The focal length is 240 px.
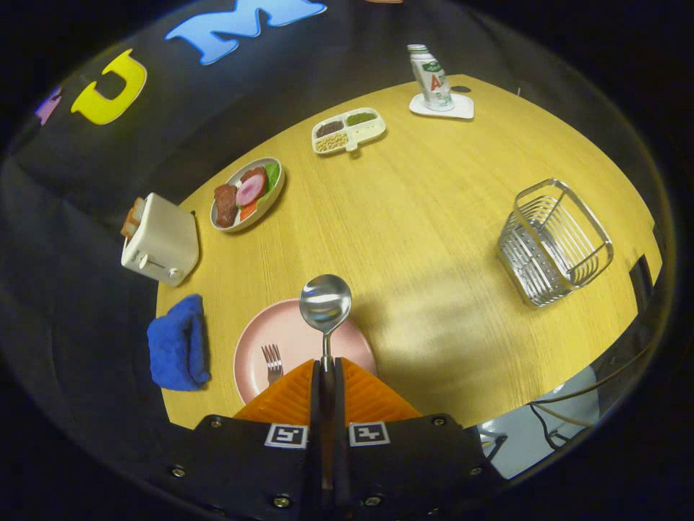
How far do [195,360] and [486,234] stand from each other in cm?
45.8

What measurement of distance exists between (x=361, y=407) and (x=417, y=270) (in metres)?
0.202

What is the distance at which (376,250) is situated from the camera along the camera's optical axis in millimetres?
299

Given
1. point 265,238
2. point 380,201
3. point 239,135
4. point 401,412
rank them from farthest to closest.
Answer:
point 239,135 → point 265,238 → point 380,201 → point 401,412

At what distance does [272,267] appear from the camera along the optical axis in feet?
1.173

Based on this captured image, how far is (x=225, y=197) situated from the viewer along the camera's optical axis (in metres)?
0.459

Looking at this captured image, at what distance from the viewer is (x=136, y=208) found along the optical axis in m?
0.346

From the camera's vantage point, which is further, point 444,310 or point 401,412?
point 444,310

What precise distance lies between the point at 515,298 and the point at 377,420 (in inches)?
8.24

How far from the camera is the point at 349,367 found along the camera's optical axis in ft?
0.421

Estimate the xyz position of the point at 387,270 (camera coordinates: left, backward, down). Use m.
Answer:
(-0.049, -0.279, 0.014)

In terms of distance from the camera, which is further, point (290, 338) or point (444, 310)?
point (290, 338)

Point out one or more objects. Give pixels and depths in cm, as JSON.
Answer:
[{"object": "pink plate", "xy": [294, 340], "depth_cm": 27.6}, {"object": "white coaster", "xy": [443, 108], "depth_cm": 36.1}, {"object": "wooden tabletop", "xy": [424, 217], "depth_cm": 29.3}]

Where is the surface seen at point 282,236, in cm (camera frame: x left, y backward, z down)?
(10.7, -38.1, -4.5)

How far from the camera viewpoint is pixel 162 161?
470 mm

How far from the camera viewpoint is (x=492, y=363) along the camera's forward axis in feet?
0.591

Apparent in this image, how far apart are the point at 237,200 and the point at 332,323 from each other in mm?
423

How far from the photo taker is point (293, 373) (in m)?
0.118
